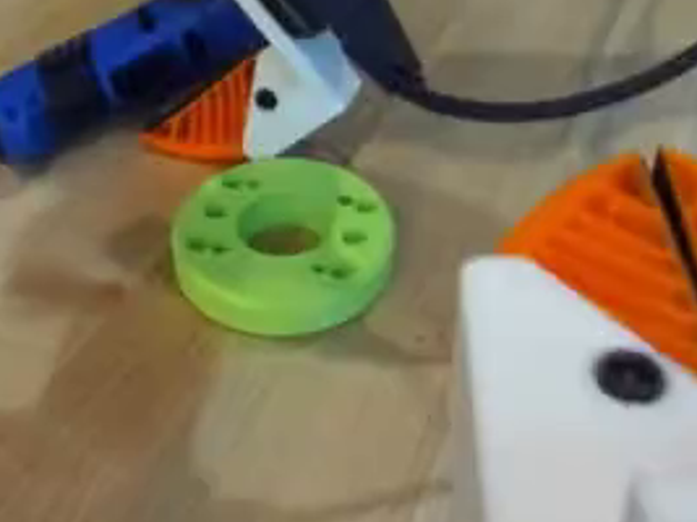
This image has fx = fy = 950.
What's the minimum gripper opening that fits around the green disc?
8.5 cm.
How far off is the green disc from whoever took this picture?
39.7 cm.
